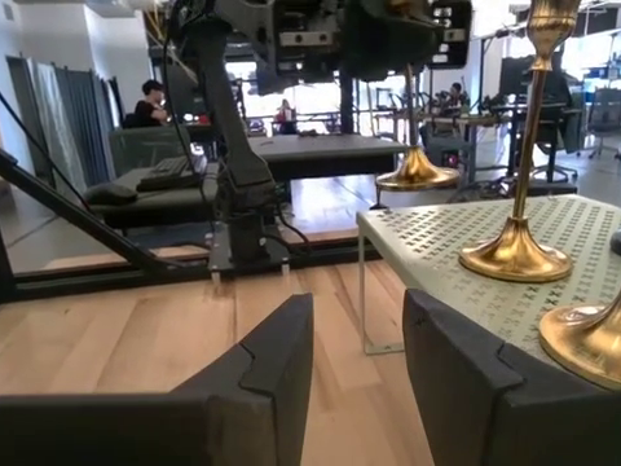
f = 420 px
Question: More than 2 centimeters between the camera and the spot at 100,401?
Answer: Yep.

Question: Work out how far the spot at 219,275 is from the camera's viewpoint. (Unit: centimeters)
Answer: Roughly 63.5 centimeters.

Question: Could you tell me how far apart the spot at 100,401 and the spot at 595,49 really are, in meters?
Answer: Roughly 5.956 meters.

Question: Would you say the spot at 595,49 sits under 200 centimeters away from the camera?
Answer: Nope.

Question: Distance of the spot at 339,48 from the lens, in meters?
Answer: Roughly 0.326 meters.

